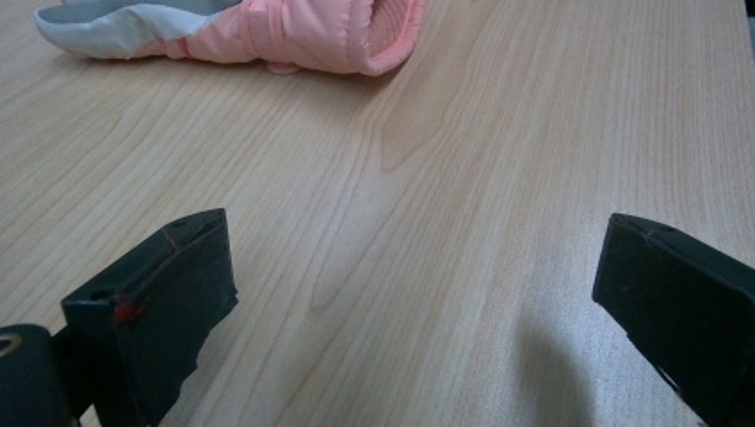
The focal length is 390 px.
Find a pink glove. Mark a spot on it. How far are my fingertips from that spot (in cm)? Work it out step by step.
Where the fingertips would meet: at (412, 235), depth ≈ 11.2 cm
Pink glove: at (337, 36), depth ≈ 14.9 cm
Forward = object depth - fingertip depth = 14.9 - 11.2 = 3.7 cm
Right of the fingertips ≈ -2.6 cm
Down from the fingertips ≈ -7.5 cm
Total distance = √(forward² + right² + down²) = √(3.7² + (-2.6)² + (-7.5)²) = 8.8 cm
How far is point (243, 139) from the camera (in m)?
0.162
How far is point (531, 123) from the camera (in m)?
0.154
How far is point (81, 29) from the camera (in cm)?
19.0
